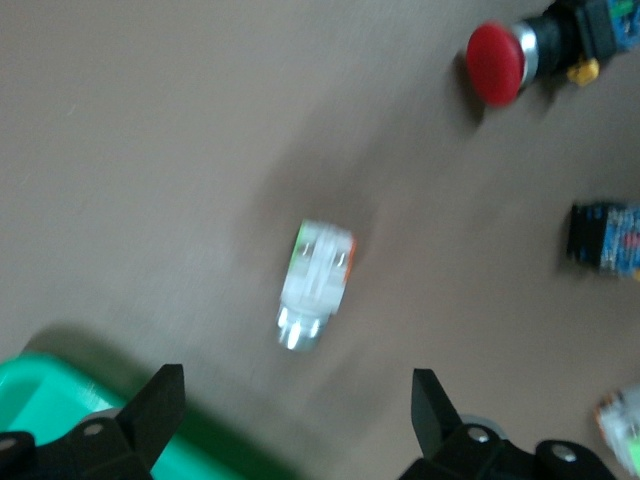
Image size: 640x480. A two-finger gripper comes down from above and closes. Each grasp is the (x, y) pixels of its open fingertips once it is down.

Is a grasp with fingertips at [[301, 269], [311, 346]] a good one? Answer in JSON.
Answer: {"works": false, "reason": "finger_hits_object"}

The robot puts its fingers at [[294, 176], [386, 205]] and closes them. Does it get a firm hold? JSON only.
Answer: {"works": false, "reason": "misses"}

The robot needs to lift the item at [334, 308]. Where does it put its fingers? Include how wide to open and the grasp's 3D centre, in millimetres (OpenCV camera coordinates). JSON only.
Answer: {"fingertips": [[268, 266], [356, 292]], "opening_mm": 52, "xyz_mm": [-6, 20, 220]}

